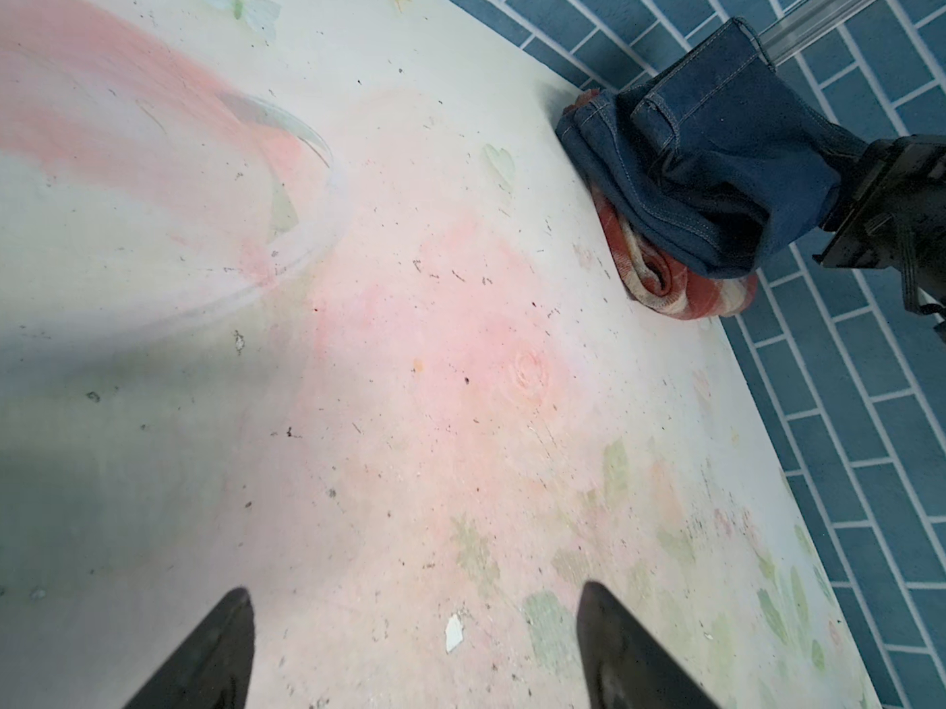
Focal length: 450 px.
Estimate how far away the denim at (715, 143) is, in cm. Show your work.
Physical size: about 17.6 cm
Opposite edges: (634, 226), (779, 79)
Size in the image = sqrt((779 - 634)^2 + (226 - 79)^2) = 206 px
Depth = focal length * physical size / size in the image = 450 * 17.6 / 206 = 38.4 cm
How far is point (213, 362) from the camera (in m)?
0.160
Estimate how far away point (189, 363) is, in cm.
15.4
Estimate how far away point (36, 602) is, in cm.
11.2
